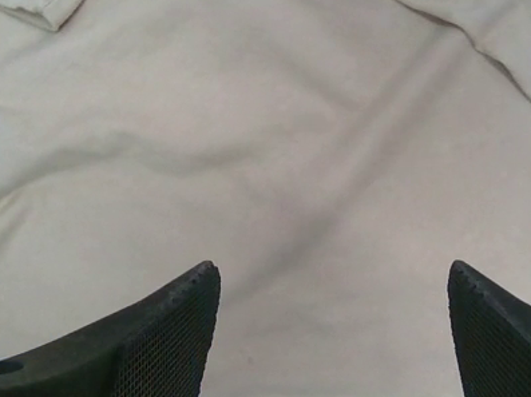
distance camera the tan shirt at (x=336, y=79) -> 0.258 m
